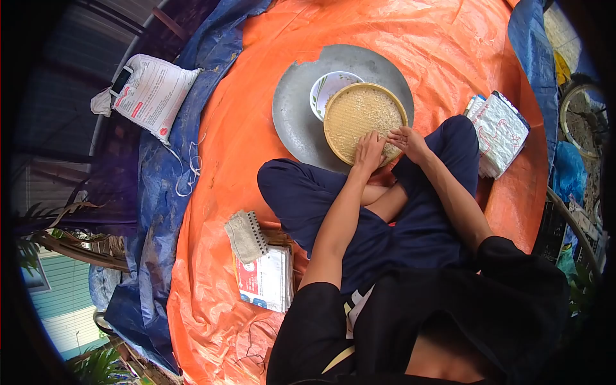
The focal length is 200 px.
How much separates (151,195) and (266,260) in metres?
0.77

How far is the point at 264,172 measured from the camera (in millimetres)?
519

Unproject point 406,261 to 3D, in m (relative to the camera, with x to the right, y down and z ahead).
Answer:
(0.183, 0.152, 0.347)

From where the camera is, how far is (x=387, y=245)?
0.41m

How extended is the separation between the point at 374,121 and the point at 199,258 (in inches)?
35.68

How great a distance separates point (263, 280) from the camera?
0.64 meters

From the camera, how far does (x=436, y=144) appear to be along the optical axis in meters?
0.46

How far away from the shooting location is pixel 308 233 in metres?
0.47

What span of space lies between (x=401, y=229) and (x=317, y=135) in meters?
0.42

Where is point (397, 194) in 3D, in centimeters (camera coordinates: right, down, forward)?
(23.2, 2.5, 52.5)

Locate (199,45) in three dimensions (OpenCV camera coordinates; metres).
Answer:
(-0.609, -0.743, 0.710)

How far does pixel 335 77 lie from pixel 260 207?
1.735ft

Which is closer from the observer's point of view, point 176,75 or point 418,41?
point 418,41

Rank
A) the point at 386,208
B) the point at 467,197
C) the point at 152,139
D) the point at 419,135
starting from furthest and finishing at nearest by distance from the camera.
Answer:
the point at 152,139
the point at 386,208
the point at 419,135
the point at 467,197

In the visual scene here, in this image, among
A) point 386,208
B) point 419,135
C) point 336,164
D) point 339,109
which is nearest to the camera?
point 419,135

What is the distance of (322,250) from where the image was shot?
0.36 m

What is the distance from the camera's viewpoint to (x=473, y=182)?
38.9 cm

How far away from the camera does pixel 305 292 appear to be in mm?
270

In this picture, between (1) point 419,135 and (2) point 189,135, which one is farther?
(2) point 189,135

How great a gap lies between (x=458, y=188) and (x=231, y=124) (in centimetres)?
82.0

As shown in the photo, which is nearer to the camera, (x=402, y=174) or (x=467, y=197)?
(x=467, y=197)

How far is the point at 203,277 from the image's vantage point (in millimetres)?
747

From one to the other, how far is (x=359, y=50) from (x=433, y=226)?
24.95 inches
